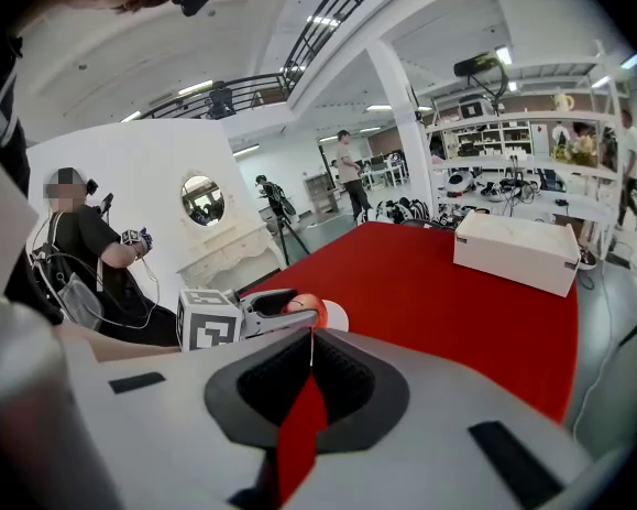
> Locate an apple with one point.
(301, 302)
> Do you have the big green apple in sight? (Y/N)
N.
